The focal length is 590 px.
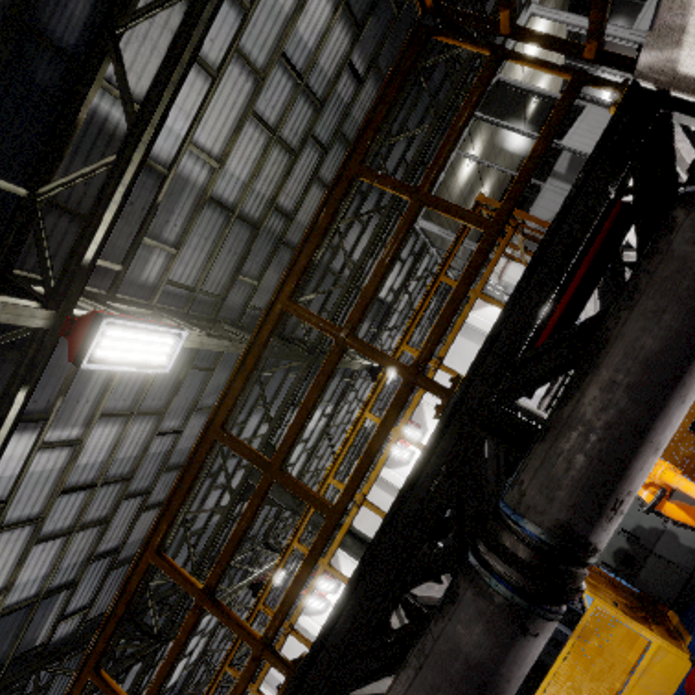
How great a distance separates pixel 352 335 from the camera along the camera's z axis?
12.3 feet

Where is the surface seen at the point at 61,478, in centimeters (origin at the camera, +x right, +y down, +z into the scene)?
(-455, 207, 895)

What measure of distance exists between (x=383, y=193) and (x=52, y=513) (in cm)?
1026

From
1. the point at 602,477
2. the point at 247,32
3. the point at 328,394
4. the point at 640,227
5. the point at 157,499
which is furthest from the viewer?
the point at 328,394

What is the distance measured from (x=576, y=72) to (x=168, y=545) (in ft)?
43.0

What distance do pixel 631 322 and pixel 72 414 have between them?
7.89 meters

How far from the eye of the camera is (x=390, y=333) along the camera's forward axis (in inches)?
876

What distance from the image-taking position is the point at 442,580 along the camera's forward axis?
6483 mm

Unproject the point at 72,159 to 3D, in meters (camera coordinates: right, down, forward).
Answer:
(-3.10, -2.12, 6.25)

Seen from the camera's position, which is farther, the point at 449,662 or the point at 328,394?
the point at 328,394

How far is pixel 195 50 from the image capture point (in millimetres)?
5507

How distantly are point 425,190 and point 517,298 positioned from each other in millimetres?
879

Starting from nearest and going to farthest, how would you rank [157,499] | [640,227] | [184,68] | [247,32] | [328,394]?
[640,227] < [184,68] < [247,32] < [157,499] < [328,394]

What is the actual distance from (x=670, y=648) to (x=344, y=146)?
10.2 metres

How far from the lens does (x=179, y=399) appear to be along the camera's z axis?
11.0 metres

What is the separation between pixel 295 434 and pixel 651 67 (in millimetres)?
2840

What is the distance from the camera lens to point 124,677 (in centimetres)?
1588

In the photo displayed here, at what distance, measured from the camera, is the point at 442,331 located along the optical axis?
360cm

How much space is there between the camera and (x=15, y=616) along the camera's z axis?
980 centimetres

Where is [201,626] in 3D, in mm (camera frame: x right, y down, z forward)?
(-5087, 9472, 20010)

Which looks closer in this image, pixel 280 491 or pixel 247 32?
pixel 247 32

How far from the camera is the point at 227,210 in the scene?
30.2ft
